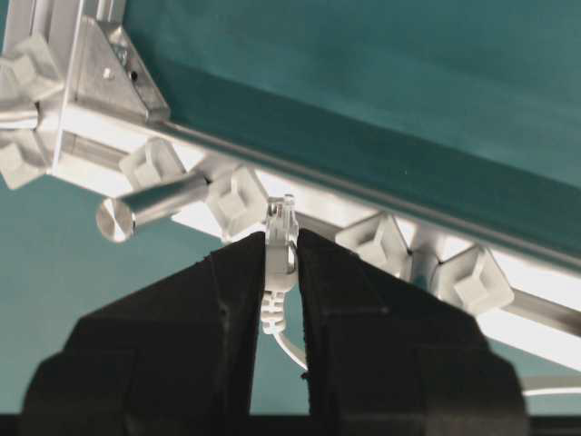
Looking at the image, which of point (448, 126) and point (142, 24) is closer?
point (448, 126)

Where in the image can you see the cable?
(279, 263)

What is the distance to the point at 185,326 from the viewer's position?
0.085m

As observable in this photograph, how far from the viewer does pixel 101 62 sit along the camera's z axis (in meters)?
0.213

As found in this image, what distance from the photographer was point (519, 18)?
0.645 ft

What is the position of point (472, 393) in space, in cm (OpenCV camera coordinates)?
(2.3, 2.0, 7.2)

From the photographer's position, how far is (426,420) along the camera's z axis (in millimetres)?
69

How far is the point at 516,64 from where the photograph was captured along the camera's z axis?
0.200 meters

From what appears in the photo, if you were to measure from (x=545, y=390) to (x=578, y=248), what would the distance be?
0.052m

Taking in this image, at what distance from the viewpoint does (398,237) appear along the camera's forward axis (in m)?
0.190

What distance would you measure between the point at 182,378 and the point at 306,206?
5.13 inches

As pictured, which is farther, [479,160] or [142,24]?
[142,24]

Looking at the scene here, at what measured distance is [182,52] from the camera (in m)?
0.232

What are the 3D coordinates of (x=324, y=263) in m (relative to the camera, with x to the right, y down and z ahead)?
(0.007, 0.007, 0.116)

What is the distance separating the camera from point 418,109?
0.693 feet

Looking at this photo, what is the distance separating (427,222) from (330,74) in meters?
0.068

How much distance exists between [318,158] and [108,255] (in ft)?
0.344

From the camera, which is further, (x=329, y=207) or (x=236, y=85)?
(x=236, y=85)
